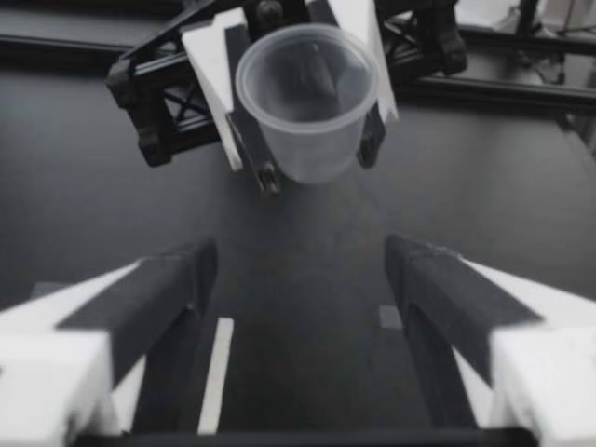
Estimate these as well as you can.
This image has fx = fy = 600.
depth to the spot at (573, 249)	17.3 in.
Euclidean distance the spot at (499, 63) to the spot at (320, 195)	14.2 in.
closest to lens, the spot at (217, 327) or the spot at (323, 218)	The spot at (217, 327).
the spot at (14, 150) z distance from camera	18.5 in.
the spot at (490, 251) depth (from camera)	16.8 in.
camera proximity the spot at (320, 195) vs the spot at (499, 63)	The spot at (320, 195).
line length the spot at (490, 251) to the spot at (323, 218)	4.8 in.
